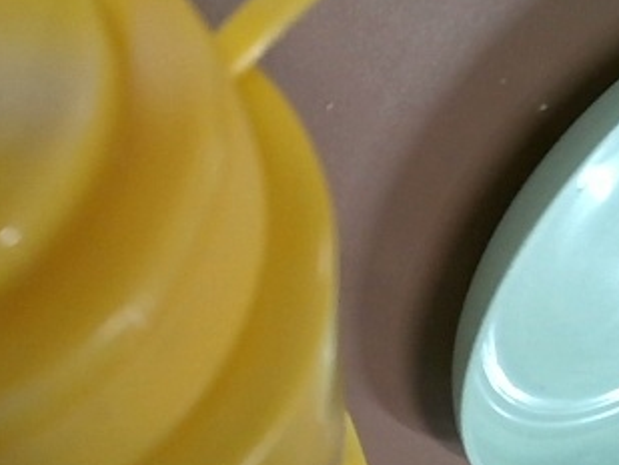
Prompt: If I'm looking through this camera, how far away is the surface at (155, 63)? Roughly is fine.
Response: 7 cm.

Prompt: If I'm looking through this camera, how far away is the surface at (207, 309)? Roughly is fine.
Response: 7 cm.

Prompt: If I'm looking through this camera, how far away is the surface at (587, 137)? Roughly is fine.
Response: 19 cm.

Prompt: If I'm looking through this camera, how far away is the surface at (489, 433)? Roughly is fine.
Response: 26 cm.

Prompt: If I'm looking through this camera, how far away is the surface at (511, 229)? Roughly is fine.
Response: 20 cm.

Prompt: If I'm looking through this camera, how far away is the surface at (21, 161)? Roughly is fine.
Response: 6 cm.

